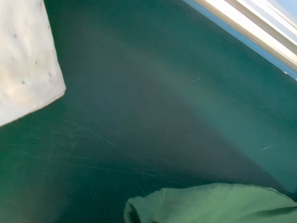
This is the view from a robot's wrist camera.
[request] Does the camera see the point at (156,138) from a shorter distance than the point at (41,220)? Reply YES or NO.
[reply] NO
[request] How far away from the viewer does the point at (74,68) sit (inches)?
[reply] 8.6 in
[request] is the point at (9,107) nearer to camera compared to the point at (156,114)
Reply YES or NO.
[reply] YES
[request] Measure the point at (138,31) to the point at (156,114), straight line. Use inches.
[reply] 4.1 in
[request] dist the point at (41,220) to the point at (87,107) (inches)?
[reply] 4.7 in
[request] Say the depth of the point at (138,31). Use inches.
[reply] 10.0 in
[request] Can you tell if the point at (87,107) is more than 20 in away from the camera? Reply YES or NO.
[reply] NO
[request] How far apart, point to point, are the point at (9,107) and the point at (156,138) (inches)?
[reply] 6.5 in
